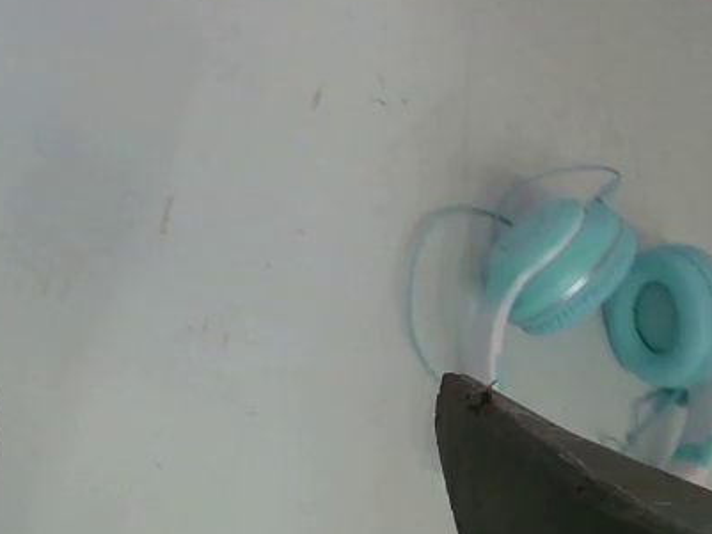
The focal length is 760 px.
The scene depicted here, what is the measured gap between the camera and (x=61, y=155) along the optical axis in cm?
41.2

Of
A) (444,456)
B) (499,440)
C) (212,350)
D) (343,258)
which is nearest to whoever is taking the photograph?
(499,440)

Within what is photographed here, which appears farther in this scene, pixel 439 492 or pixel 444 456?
pixel 439 492

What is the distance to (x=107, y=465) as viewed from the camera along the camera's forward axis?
367 mm

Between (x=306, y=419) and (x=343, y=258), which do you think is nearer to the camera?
(x=306, y=419)

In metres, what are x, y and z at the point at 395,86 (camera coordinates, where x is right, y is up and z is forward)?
(0.024, 0.123, 0.540)

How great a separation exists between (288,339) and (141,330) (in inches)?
3.39

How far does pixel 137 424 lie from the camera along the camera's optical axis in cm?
38.1

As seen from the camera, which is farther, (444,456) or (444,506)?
(444,506)

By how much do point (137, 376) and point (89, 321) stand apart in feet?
0.13

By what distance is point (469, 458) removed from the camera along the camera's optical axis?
0.437ft

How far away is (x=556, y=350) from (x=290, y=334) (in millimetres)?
186

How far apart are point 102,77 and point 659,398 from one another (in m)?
0.42

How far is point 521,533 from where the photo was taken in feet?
0.36

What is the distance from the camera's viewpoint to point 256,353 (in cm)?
42.6

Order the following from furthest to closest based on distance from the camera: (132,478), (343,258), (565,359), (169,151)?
(565,359), (343,258), (169,151), (132,478)

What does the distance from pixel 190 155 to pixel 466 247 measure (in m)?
0.19

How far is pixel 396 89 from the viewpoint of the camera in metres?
0.54

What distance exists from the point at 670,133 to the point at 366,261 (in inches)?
11.95

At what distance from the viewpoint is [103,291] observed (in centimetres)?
39.7

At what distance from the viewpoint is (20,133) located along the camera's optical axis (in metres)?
0.41

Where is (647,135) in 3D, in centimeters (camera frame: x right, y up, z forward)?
(21.7, 9.9, 63.4)

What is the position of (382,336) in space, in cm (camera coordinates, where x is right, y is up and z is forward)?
(1.4, -4.2, 46.6)
